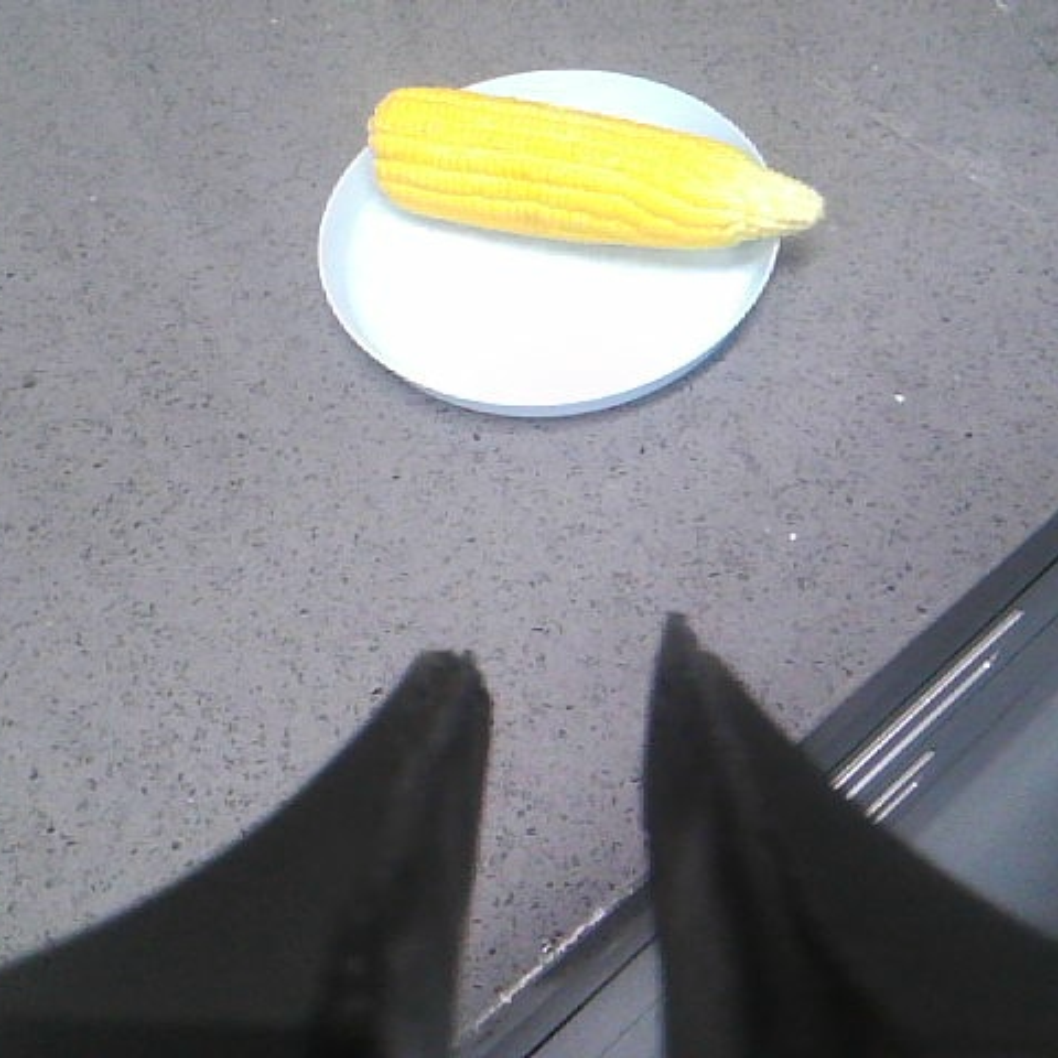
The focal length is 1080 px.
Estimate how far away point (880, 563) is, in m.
0.357
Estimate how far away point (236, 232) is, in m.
0.464
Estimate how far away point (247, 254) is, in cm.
45.6
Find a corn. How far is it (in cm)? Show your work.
Position in the image: (519, 166)
Endpoints: (370, 143), (821, 214)
Span in the image = √((821 − 370)² + (214 − 143)²) = 457 px
True span ≈ 17.6 cm
Depth = focal length × true span ÷ span in the image = 1080 × 17.6 ÷ 457 = 41.6 cm
